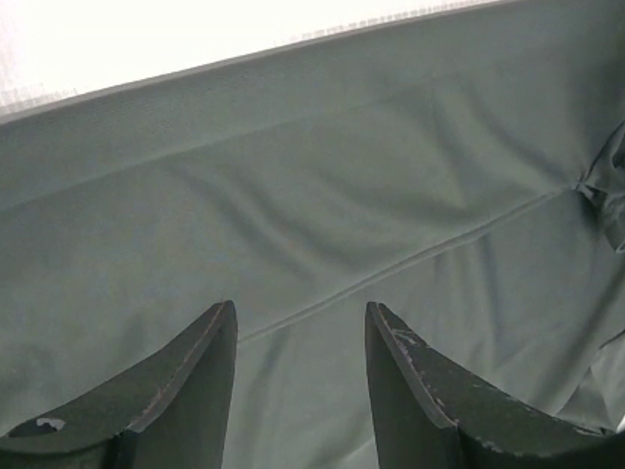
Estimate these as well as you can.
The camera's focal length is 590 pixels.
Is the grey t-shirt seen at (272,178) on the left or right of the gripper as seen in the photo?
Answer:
Left!
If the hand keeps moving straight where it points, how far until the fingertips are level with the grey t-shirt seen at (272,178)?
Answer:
10.8 cm along the approach axis.
